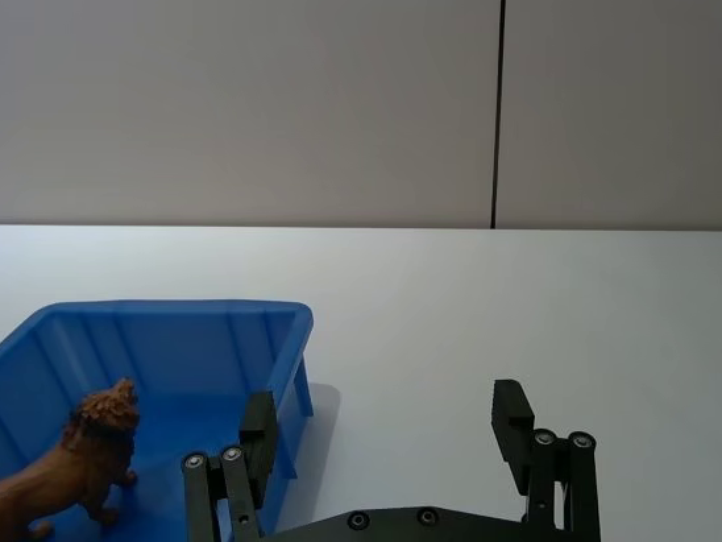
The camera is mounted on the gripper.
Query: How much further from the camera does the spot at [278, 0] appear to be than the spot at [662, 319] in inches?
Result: Around 3.0 inches deeper.
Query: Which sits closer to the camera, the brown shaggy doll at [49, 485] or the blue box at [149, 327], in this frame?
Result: The brown shaggy doll.
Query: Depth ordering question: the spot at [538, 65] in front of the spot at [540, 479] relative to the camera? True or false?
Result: false
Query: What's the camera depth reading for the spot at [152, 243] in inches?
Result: 21.8 inches or so.
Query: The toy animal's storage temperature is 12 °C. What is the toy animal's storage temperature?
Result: 12 °C
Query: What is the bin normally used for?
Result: It is used for storing and carrying small items.
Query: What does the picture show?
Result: A toy lion stands in a blue plastic bin on a white surface, with a black two-fingered gripper in the foreground.
